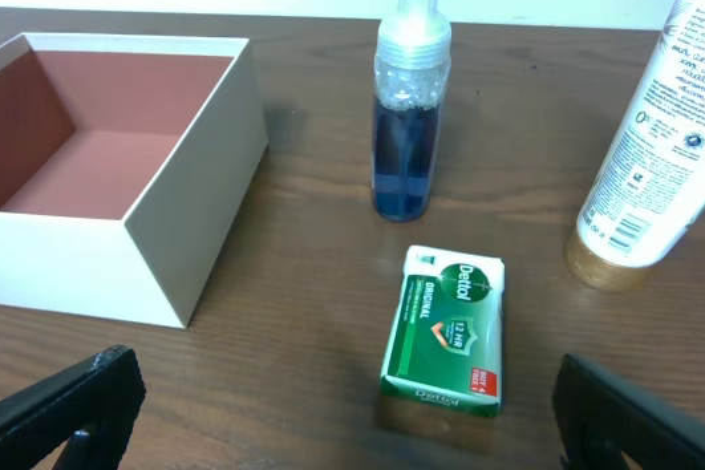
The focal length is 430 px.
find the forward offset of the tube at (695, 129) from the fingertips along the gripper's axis The tube at (695, 129) is 0.115 m ahead.
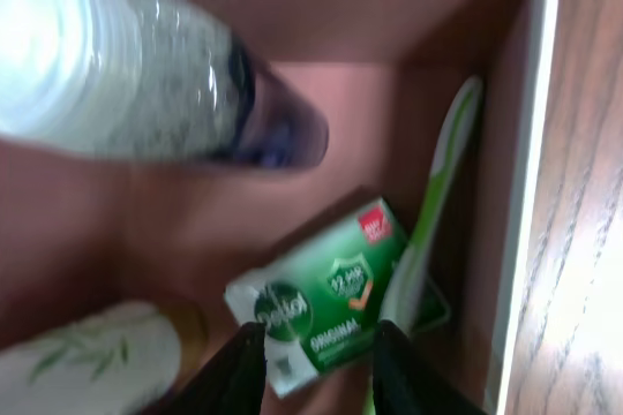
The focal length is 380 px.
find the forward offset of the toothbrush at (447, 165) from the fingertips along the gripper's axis The toothbrush at (447, 165) is 0.083 m ahead.
